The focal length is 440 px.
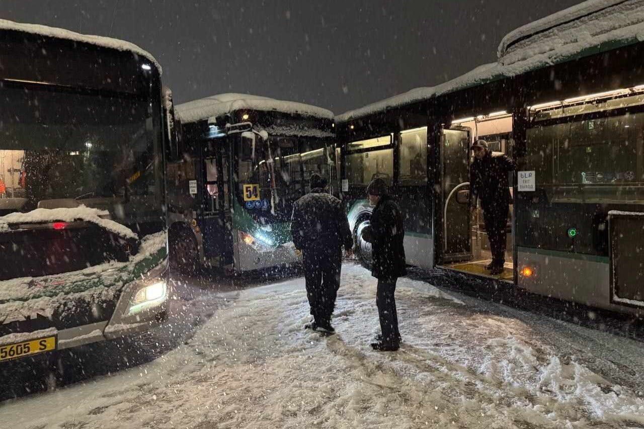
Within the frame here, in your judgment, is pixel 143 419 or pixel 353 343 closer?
pixel 143 419

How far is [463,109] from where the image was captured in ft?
22.1

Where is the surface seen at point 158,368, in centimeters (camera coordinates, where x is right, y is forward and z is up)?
(-163, 436, -154)

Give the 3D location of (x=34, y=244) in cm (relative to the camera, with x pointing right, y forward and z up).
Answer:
(-247, 377, -26)

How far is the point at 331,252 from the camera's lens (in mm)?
4973

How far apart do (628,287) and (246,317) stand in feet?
14.8

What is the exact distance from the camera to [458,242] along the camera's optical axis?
814cm

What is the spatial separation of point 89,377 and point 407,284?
193 inches

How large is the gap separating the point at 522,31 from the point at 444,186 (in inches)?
107

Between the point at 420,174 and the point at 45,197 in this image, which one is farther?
the point at 420,174

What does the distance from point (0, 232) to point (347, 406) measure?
10.5 ft

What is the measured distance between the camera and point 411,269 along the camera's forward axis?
8734 mm

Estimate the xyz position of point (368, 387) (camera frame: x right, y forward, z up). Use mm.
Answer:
(402, 3777, -1489)

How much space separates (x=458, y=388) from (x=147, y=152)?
3760 millimetres

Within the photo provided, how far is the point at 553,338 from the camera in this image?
4.82 m

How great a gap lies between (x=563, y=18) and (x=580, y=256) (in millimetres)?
2920

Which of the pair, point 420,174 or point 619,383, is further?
point 420,174

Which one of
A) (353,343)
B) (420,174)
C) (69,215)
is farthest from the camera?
(420,174)

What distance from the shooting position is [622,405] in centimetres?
338

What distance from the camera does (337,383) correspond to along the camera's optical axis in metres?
3.86

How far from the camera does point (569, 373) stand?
156 inches

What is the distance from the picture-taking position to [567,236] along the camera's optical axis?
5391 mm

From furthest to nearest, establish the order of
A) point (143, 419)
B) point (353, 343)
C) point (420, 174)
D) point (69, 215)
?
point (420, 174)
point (353, 343)
point (69, 215)
point (143, 419)
